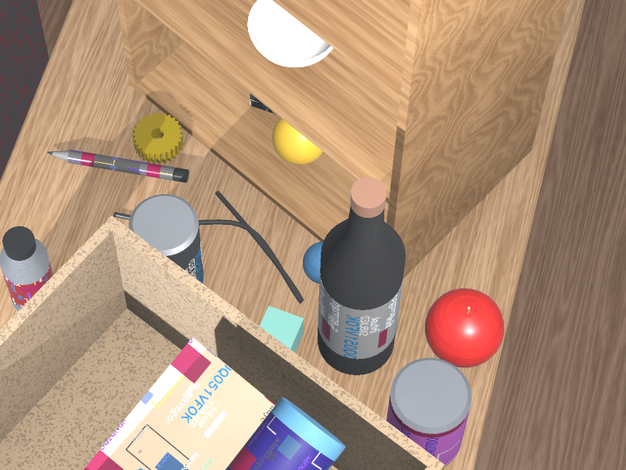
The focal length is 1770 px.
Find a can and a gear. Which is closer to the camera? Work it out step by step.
Can: pixel (431, 406), depth ~ 160.2 cm
Gear: pixel (157, 130), depth ~ 184.1 cm
Comparison: 160.2 < 184.1
Closer: can
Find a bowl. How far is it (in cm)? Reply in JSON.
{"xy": [284, 37], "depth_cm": 168.3}
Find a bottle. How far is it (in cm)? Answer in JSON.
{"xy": [23, 265], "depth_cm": 167.3}
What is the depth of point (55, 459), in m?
1.686
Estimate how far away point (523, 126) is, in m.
1.768
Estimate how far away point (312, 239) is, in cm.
180.2
